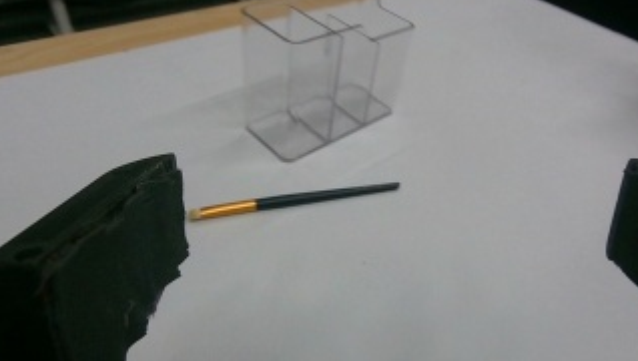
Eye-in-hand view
Operator: How far off is the spot at pixel 502,11 from whoever took this picture?
Robot: 62.0 centimetres
Operator: How much extra distance from the camera does the spot at pixel 49,31 have compared with the spot at pixel 454,283?
Robot: 136.3 centimetres
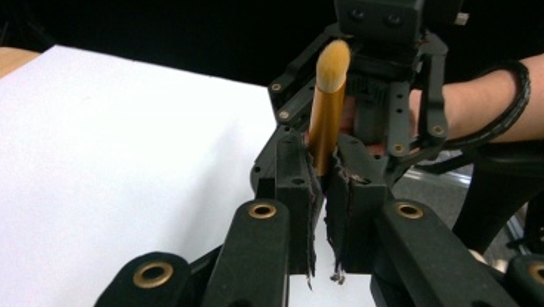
Operator: How far off is the spot at pixel 482,114 from whoever took this picture?
Robot: 29.6 centimetres
Operator: How much extra distance from the camera does the spot at pixel 330,67 have compared with the spot at pixel 144,284?
Robot: 2.6 centimetres
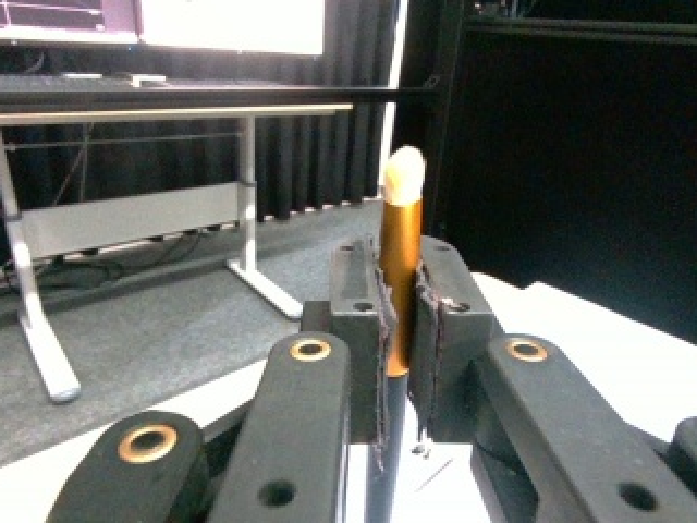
Operator: How far off is the spot at pixel 59,160 from whoever took this picture?
Robot: 160.6 centimetres
Operator: How much extra distance from the camera does the spot at pixel 306,293 have compared with the spot at pixel 107,362?
Robot: 46.9 centimetres
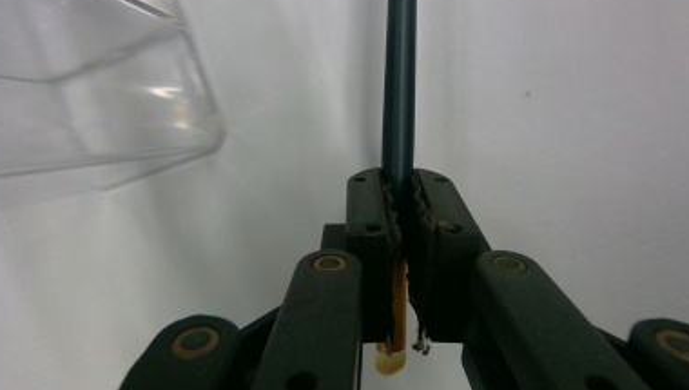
Operator: How far off is the spot at pixel 252,273 from whoever took this picture?
Robot: 14.8 centimetres
